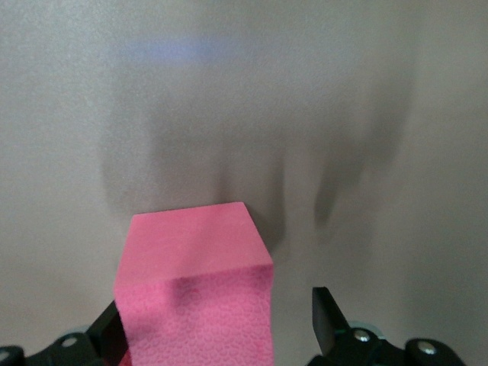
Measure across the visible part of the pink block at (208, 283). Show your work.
Actual size ≈ 5.8 cm
Endpoints: (114, 285), (271, 283)
Size in pixels = √((271 − 114)² + (285 − 283)²) = 157 px
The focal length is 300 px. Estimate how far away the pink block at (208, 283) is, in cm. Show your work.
Depth = focal length × actual size / size in pixels = 300 × 5.8 / 157 = 11.1 cm
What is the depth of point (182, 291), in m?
0.108
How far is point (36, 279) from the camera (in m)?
0.169
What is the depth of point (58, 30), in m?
0.128
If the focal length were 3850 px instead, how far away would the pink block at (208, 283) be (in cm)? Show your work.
Depth = focal length × actual size / size in pixels = 3850 × 5.8 / 157 = 142.2 cm
